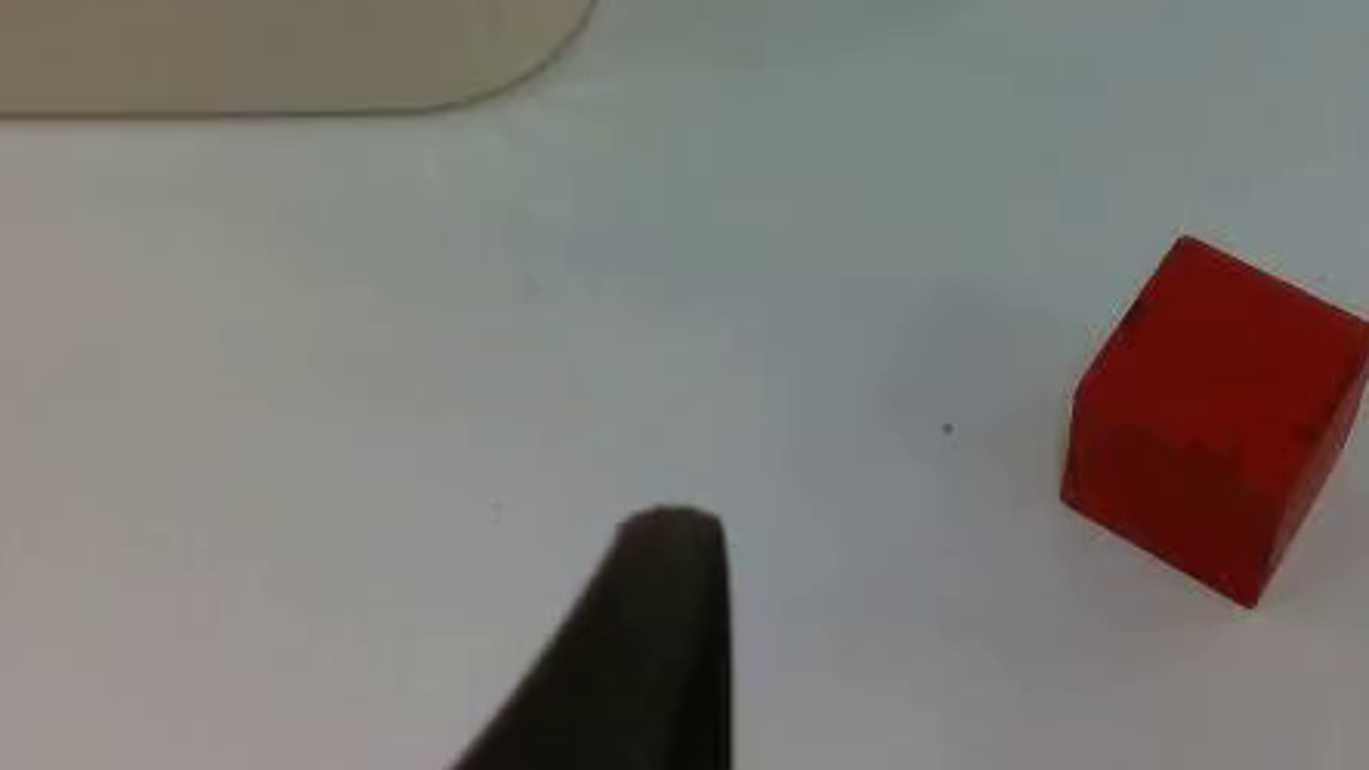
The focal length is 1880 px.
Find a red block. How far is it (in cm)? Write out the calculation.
Pixel: (1222, 415)
Endpoints: (1138, 545), (1284, 283)
Size in pixels = √((1284 - 1138)² + (545 - 283)²) = 300 px
Actual size ≈ 6.9 cm
Distance from the camera = focal length · actual size / size in pixels = 1880 · 6.9 / 300 = 43.2 cm
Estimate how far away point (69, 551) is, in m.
0.448
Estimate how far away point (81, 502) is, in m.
0.456
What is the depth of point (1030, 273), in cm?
48.9
